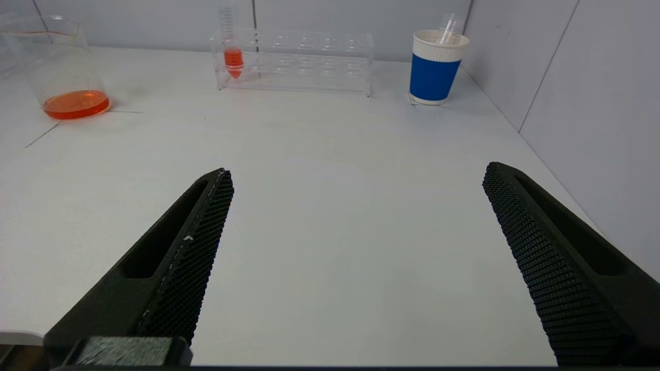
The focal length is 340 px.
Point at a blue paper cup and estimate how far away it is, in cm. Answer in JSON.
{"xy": [436, 58], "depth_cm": 45.4}
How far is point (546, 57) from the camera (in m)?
0.400
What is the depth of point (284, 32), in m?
0.640
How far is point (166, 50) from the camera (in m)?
0.646
